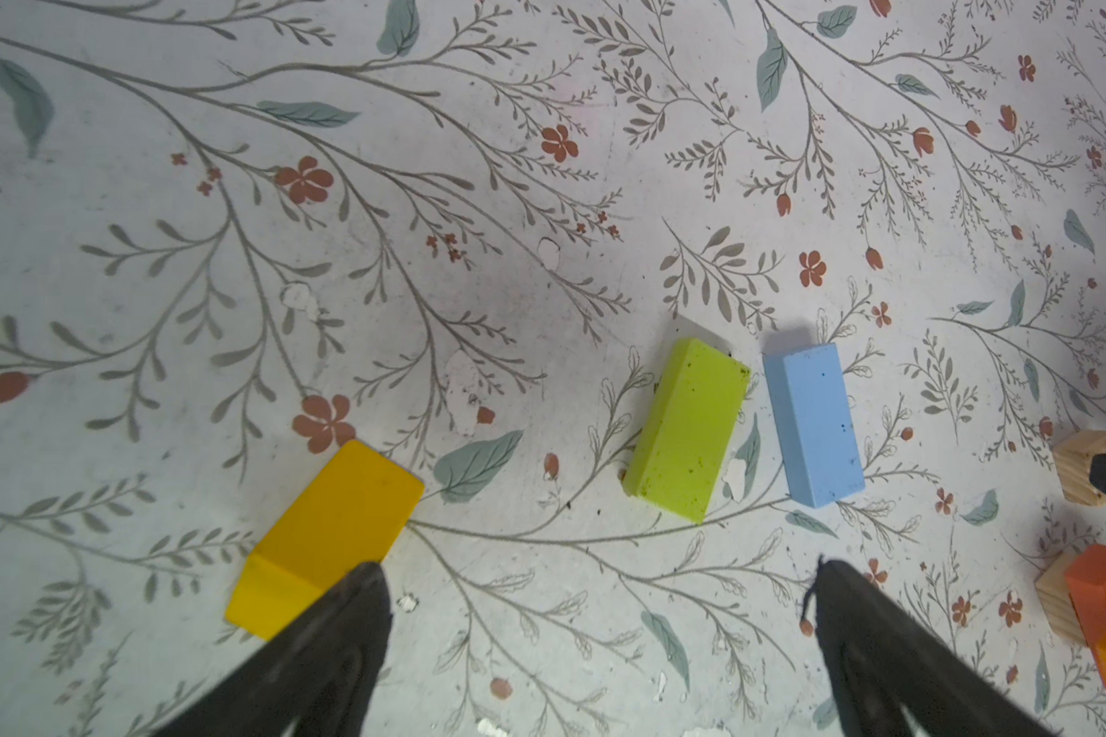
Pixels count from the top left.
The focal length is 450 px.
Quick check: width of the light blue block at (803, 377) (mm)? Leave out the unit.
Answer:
32
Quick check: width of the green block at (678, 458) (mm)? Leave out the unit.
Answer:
32
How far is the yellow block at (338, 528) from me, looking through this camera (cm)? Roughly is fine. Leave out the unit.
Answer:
13
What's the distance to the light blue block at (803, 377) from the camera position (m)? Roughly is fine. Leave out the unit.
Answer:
0.19
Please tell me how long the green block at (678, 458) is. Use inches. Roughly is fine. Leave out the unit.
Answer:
2
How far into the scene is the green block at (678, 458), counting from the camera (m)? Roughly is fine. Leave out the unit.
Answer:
0.17
